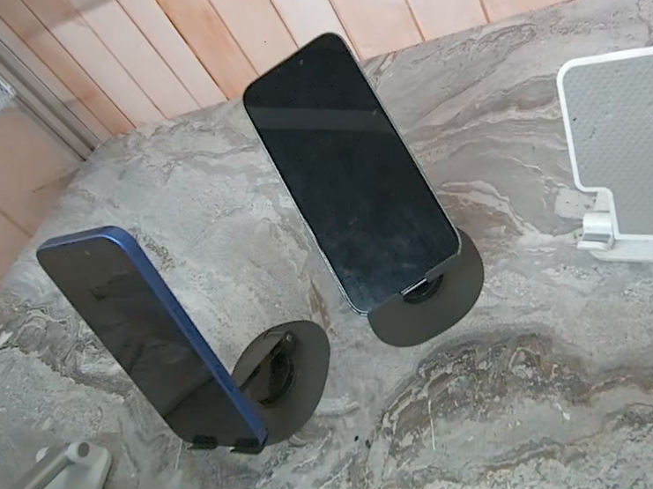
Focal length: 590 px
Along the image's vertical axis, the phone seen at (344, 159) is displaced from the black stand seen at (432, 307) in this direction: up.
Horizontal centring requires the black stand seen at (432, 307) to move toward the left.
